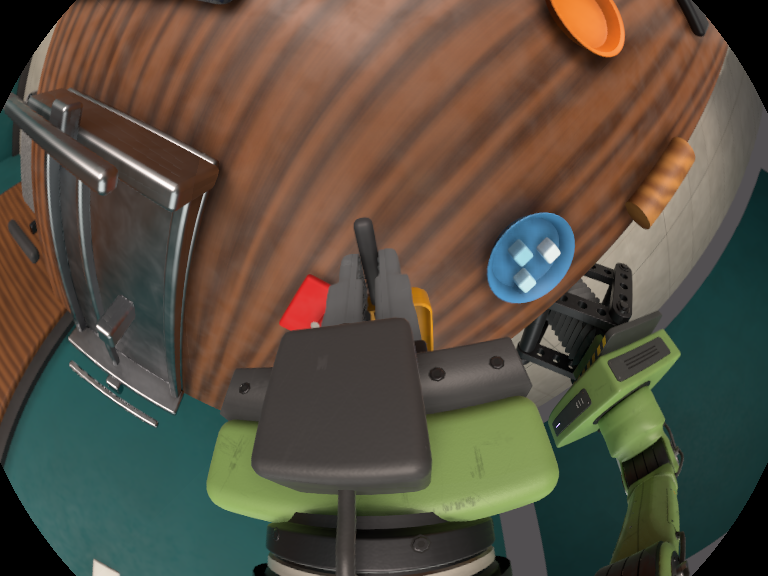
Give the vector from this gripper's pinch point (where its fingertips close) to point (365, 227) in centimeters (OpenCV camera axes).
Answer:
(-0.3, -2.2, -2.2)

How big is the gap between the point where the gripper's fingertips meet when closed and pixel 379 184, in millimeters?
139

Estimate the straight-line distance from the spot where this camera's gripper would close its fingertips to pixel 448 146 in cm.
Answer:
17.1

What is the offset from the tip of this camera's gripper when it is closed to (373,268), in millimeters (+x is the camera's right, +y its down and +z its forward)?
(1, -1, -6)

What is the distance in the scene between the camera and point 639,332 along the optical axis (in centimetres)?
30.8

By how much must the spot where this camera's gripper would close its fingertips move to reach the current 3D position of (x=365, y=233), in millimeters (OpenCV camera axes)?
(-3, -19, -20)

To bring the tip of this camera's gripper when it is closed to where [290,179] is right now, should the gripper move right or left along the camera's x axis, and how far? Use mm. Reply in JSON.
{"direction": "left", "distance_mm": 94}

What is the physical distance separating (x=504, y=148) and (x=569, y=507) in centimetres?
416.9

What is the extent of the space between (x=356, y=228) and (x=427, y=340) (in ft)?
0.40

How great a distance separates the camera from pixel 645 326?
30.0 cm

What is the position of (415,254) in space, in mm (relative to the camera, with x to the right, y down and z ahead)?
(39, -41, 309)

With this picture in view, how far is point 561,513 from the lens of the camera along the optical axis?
182.8 centimetres

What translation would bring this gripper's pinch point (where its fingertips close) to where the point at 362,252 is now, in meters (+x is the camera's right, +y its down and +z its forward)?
(-0.005, -0.009, -0.013)

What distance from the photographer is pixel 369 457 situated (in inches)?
1.28

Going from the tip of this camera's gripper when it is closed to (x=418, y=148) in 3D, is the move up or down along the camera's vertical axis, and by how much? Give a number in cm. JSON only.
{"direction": "up", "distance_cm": 13.2}

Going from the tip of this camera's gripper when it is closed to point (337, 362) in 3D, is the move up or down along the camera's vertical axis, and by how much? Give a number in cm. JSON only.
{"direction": "down", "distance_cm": 2.6}

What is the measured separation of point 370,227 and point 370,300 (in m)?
0.06

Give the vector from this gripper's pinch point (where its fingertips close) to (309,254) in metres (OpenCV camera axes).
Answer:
(-0.085, -0.030, 0.145)

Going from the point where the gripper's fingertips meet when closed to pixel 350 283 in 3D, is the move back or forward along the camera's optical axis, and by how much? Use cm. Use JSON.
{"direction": "back", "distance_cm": 3.2}

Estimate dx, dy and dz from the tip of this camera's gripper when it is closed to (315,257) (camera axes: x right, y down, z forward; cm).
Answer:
(-7.8, -2.7, 14.8)
